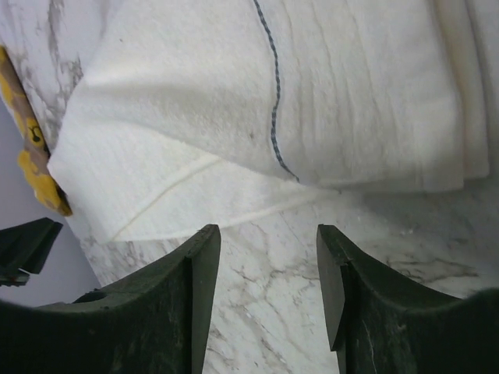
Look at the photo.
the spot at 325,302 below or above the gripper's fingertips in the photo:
below
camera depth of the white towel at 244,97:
16.9 cm
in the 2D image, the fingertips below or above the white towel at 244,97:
below
